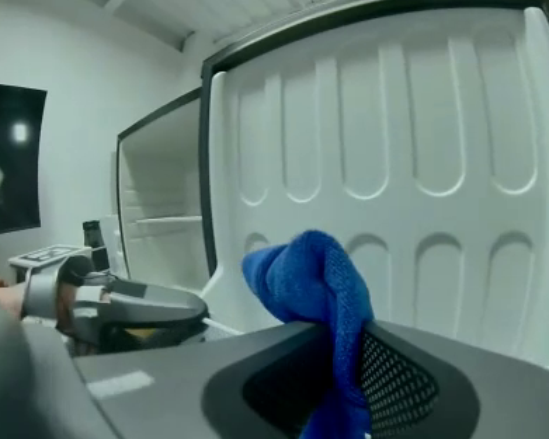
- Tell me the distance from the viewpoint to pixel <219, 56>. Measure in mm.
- 238mm.
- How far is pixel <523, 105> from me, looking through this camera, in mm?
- 70mm.
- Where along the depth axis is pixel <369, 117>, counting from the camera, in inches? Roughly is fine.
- 6in.
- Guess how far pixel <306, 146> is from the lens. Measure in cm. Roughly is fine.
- 19cm.
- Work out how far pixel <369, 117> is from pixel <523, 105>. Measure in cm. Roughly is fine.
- 12cm.
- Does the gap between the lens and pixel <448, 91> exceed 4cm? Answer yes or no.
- Yes.
